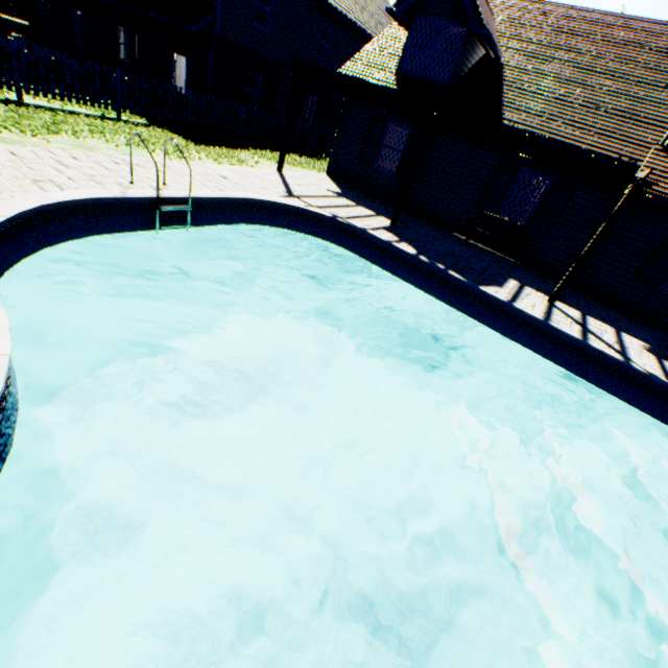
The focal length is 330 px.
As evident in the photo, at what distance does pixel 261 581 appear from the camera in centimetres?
408

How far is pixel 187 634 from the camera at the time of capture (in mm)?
3523

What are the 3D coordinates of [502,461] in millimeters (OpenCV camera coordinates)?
(3351, 2542, 6641)

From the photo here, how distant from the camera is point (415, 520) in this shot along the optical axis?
534 cm

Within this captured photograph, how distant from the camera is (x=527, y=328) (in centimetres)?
729

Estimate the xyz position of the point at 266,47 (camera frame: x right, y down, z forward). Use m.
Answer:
(-3.53, -15.03, 17.52)

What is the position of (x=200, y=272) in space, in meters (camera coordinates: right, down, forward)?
(-3.29, -1.51, 8.27)

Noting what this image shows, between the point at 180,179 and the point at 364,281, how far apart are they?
5133 mm

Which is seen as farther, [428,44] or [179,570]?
[428,44]

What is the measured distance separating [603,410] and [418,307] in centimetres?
445

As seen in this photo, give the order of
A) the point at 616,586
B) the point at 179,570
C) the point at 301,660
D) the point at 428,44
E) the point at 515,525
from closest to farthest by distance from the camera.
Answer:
the point at 301,660 < the point at 179,570 < the point at 616,586 < the point at 515,525 < the point at 428,44

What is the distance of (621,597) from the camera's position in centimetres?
452

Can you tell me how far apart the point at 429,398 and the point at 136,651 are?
21.4ft

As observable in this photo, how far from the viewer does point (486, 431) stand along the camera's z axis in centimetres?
726

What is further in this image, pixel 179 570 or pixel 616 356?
pixel 616 356

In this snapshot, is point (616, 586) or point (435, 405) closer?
point (616, 586)

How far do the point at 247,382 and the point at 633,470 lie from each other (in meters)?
7.34

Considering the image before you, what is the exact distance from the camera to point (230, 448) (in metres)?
5.40

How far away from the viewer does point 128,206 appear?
20.0 feet

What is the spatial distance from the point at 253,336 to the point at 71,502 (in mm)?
4485

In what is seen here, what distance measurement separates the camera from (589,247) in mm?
7680

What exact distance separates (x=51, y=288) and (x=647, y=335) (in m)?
13.3

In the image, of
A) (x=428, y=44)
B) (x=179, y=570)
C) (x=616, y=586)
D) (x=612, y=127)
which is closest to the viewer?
(x=179, y=570)
